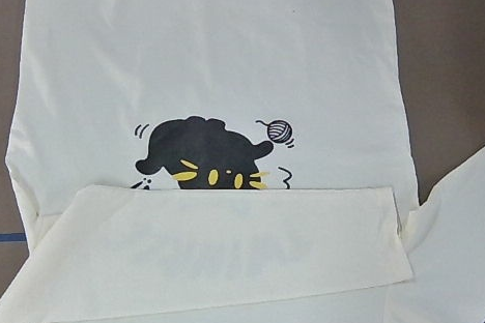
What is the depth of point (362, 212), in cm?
84.7
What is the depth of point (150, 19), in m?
0.948
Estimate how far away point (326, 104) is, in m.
0.905
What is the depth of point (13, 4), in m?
0.954
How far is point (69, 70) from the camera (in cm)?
91.2
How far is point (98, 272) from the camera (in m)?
0.804
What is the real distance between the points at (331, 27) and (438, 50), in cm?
14.7
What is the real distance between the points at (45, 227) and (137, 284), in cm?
12.3
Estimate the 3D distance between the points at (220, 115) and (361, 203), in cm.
20.3
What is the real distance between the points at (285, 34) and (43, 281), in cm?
43.1
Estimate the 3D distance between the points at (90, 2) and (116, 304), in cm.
40.7
